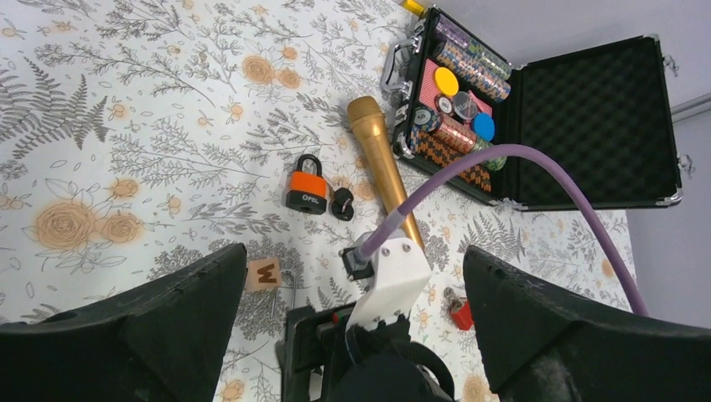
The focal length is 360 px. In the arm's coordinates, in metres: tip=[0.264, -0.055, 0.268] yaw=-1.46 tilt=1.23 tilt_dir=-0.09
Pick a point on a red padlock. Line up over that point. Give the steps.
Red padlock: at (459, 311)
Spot straight below the gripper: (229, 291)
Error right in the picture ≈ 0.295 m
Error up in the picture ≈ -0.018 m
Picture right, in the arm's axes = (cos(yaw), sin(yaw)) = (cos(-1.46), sin(-1.46)) = (0.111, -0.994)
Picture up, in the arm's axes = (-sin(yaw), cos(yaw)) = (0.994, 0.111)
Move = error right × picture right + error up × picture up = 0.295 × (0.111, -0.994) + (-0.018) × (0.994, 0.111) = (0.015, -0.295) m
Target = tip + move = (0.264, -0.055) + (0.015, -0.295) = (0.279, -0.350) m
Length of the move = √(0.015² + (-0.295)²) = 0.295 m
Lined up already (within 0.02 m)? 0.295 ≥ 0.02, so no
